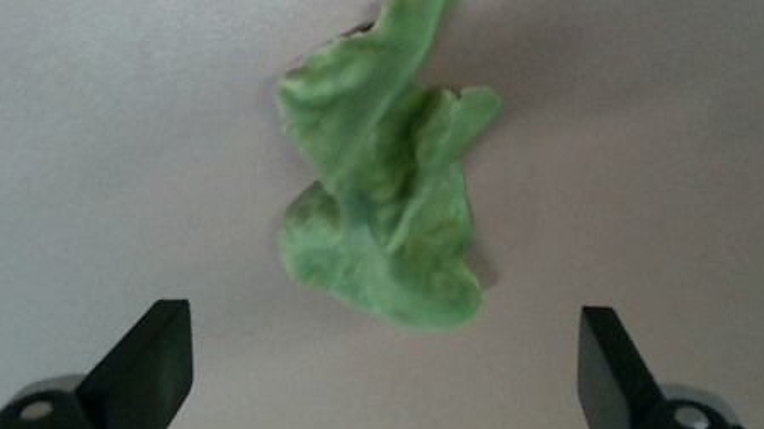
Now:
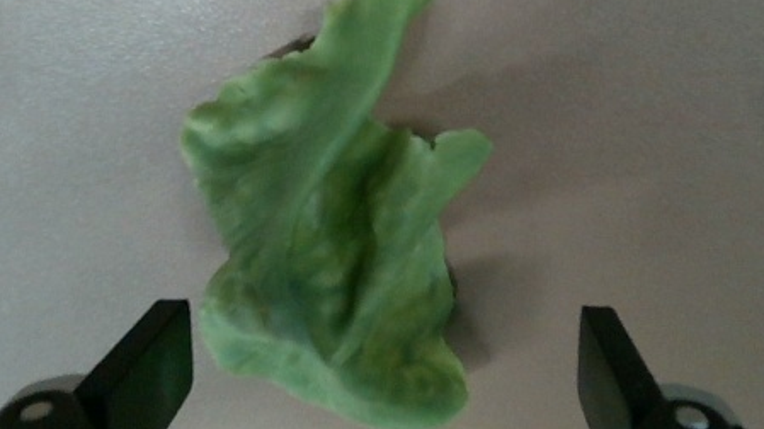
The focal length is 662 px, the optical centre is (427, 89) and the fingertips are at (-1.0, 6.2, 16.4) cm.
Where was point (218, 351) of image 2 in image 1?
[291, 264]
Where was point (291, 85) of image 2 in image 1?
[358, 56]
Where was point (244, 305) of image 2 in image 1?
[318, 218]
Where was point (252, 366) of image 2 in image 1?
[317, 278]
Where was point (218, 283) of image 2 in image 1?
[296, 207]
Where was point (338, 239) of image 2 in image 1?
[390, 167]
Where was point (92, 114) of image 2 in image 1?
[204, 81]
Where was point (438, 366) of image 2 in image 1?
[459, 277]
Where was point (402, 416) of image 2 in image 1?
[432, 309]
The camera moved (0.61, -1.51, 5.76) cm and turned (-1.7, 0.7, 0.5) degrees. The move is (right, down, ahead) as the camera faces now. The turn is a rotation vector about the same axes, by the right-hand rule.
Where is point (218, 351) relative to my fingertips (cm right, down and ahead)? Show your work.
In image 1: (291, 264)
Lens distortion: small
Corrected for the turn = (291, 264) rotated by (1.7, -0.7, -0.5) degrees = (285, 245)
Parallax in y = 245 - 351 = -106 px
Pixels from centre = 245 - 89 = 156 px
Depth = (focal length * move down - pixels from centre * move ahead) / parallax = (662 * (-1.51) - 156 * 5.76) / (-106) = (-999.62 - 898.56) / (-106) = -1898.18 / (-106) = 17.9 cm
Right of the camera = (x - centre x) * depth / focal length = (218 - 427) * 17.9 / 662 = -5.7 cm
Down from the camera = (y - centre y) * depth / focal length = (351 - 89) * 17.9 / 662 = 7.1 cm
From the fingertips = (right, down, depth) - fingertips = (-5.7, 7.1, 17.9) - (-1.0, 6.2, 16.4) = (-4.7, 0.9, 1.5) cm
Between the fingers? maybe
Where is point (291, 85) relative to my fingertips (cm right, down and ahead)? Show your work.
In image 1: (358, 56)
Lens distortion: small
Corrected for the turn = (358, 56) rotated by (1.7, -0.7, -0.5) degrees = (349, 37)
Parallax in x = 349 - 291 = 58 px
Pixels from centre = 349 - 427 = -78 px
Depth = (focal length * move right - pixels from centre * move ahead) / parallax = (662 * 0.61 - (-78) * 5.76) / 58 = (403.82 - (-449.28)) / 58 = 853.1 / 58 = 14.7 cm
Right of the camera = (x - centre x) * depth / focal length = (291 - 427) * 14.7 / 662 = -3.0 cm
Down from the camera = (y - centre y) * depth / focal length = (85 - 89) * 14.7 / 662 = -0.1 cm
From the fingertips = (right, down, depth) - fingertips = (-3.0, -0.1, 14.7) - (-1.0, 6.2, 16.4) = (-2.0, -6.3, -1.7) cm
Between the fingers? no
